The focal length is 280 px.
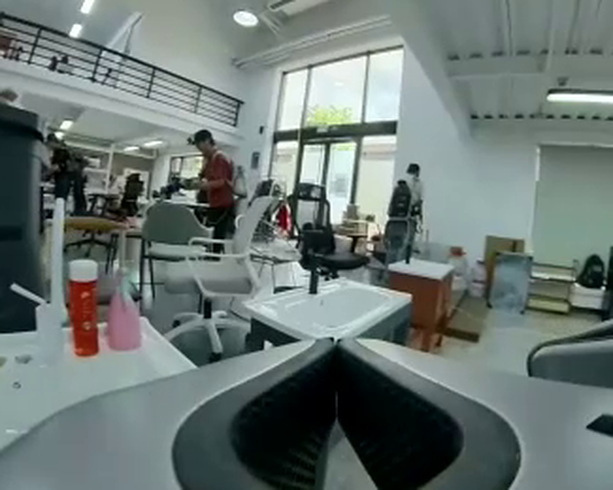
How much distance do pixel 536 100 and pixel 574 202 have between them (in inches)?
70.85

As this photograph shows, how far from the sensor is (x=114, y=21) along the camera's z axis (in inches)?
162.57

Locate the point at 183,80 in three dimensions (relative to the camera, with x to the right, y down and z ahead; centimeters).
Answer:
(-282.2, -360.3, 550.7)

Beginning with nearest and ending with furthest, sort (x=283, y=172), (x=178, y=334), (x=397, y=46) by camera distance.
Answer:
(x=178, y=334) → (x=397, y=46) → (x=283, y=172)

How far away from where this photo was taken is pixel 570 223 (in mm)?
3410

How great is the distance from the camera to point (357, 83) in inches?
207.82

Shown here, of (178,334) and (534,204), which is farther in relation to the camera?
(534,204)

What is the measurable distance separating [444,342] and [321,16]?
625.3 centimetres

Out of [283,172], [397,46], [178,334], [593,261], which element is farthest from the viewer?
[283,172]

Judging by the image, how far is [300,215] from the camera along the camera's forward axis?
2.874 meters

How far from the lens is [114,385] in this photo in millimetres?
511

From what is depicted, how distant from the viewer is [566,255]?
3.492 m

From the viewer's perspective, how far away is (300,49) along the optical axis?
5559 mm

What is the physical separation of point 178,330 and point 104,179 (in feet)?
16.221

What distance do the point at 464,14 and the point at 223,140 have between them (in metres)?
5.975

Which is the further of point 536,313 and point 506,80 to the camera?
point 536,313

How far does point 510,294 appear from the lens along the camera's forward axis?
3.620 m

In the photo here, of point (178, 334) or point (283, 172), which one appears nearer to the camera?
point (178, 334)

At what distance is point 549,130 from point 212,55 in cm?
719.1

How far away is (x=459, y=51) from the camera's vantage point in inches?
90.10

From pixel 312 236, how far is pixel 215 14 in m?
6.403

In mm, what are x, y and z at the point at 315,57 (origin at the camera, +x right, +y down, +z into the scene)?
(155, -4263, 5636)

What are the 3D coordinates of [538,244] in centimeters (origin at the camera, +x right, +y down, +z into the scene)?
(367.9, 8.6, 373.3)
